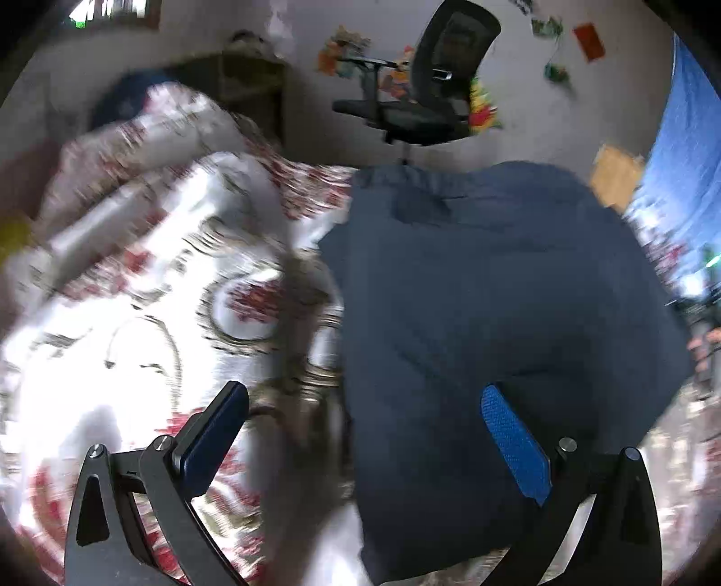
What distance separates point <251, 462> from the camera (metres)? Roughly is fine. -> Roughly 0.11 m.
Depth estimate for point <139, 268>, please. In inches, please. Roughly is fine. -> Roughly 7 in.
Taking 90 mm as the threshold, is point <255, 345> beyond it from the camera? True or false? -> True.
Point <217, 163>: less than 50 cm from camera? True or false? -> True.
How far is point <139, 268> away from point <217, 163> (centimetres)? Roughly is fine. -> Roughly 21 cm.
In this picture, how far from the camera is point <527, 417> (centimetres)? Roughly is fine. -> Roughly 8 cm.
